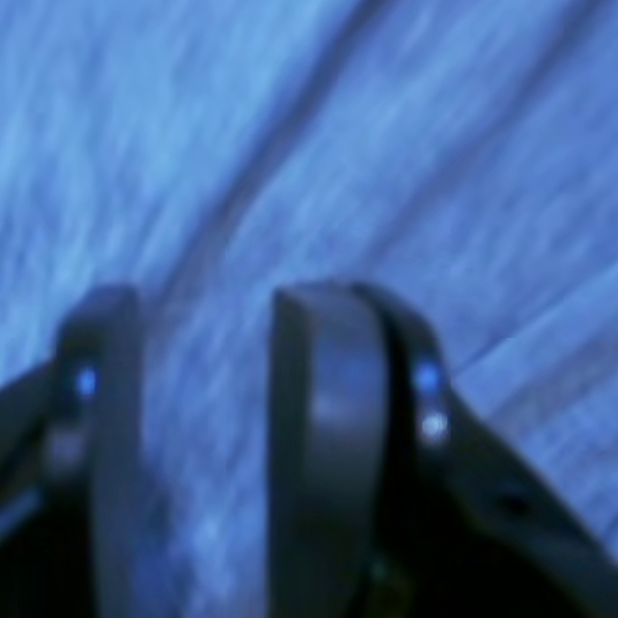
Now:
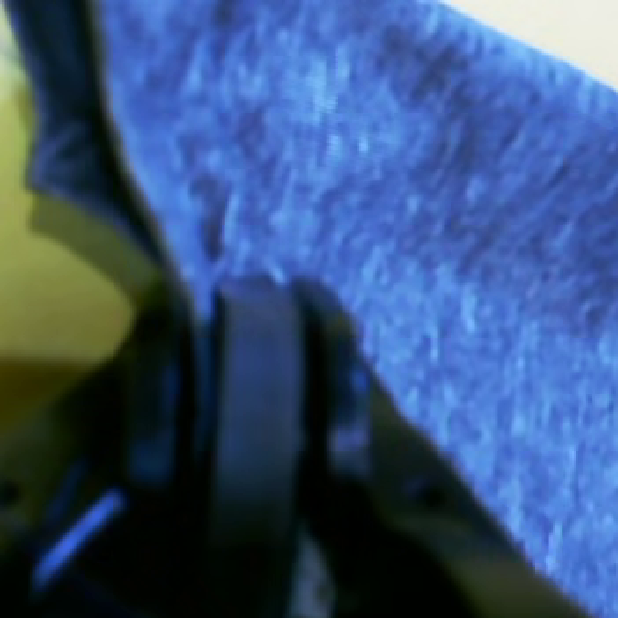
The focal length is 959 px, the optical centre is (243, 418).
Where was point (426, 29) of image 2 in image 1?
out of view
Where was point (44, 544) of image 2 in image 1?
on the gripper
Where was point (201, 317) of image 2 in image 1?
moved
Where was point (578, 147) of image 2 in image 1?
out of view
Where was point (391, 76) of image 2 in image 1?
out of view
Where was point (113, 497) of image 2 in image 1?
on the gripper
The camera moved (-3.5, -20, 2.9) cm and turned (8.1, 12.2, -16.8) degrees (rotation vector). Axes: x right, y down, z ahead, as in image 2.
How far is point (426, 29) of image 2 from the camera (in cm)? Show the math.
Match in image 1: out of view, so can't triangulate
Depth by eye ≈ 12.8 cm
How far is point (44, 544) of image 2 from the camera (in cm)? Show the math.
Match in image 1: it moves with the camera, so can't triangulate
Depth by eye ≈ 8.4 cm
